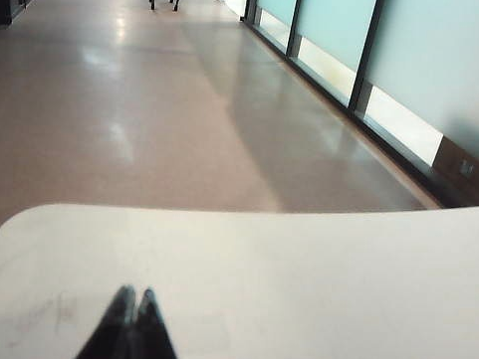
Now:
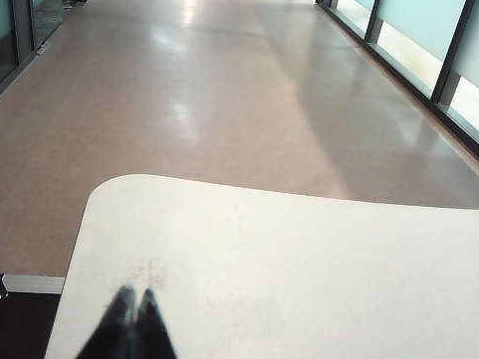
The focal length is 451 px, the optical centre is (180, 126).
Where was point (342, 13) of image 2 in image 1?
[264, 30]
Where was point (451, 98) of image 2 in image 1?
[366, 106]
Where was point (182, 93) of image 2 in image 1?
[115, 114]
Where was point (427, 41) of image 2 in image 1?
[342, 54]
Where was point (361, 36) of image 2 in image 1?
[283, 51]
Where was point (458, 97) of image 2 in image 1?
[372, 105]
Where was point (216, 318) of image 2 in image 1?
hidden
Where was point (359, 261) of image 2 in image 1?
[266, 271]
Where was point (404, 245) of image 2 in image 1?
[309, 252]
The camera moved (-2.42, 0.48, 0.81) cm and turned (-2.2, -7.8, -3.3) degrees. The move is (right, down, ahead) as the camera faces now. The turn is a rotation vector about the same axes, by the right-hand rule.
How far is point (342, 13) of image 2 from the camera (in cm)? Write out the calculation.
Match in image 1: (264, 30)
Lens distortion: small
Corrected for the turn = (264, 30) rotated by (2.2, 7.8, 3.3) degrees = (337, 15)
Shift in x = 337 - 342 = -5 px, too small to triangulate
Depth ≈ 357.6 cm
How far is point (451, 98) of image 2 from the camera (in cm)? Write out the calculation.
Match in image 1: (366, 106)
Lens distortion: small
Corrected for the turn = (366, 106) rotated by (2.2, 7.8, 3.3) degrees = (445, 100)
Shift in x = 445 - 451 = -6 px, too small to triangulate
Depth ≈ 219.6 cm
